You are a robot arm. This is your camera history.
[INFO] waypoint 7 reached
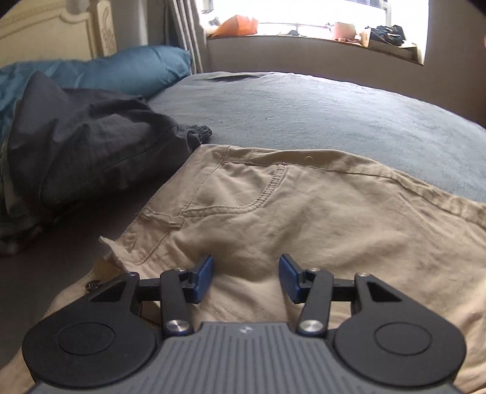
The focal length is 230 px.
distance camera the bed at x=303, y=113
Around 365 millimeters
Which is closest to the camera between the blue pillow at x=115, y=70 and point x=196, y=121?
Point x=196, y=121
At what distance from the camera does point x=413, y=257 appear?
Around 140 millimeters
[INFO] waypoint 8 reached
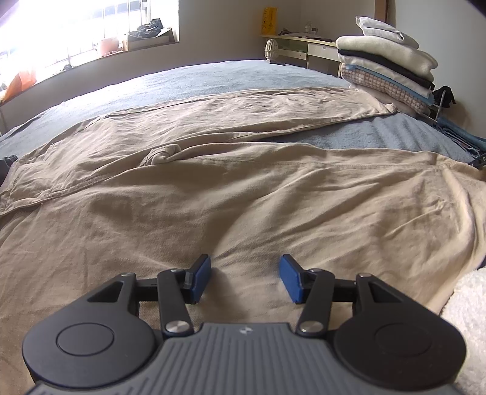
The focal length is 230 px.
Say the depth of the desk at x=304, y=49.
Around 1377 millimeters
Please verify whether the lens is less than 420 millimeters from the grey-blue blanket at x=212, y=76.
No
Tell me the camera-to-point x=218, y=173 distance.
Around 211 millimeters
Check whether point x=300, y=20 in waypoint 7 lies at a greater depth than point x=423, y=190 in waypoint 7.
Yes
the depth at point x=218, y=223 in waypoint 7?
Around 181 millimeters
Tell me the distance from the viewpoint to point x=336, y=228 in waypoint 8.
Around 176 millimeters
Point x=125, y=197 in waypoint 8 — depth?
Around 178 millimeters
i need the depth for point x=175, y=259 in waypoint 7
Around 165 millimeters
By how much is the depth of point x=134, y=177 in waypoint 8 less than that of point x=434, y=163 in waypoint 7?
38 millimeters
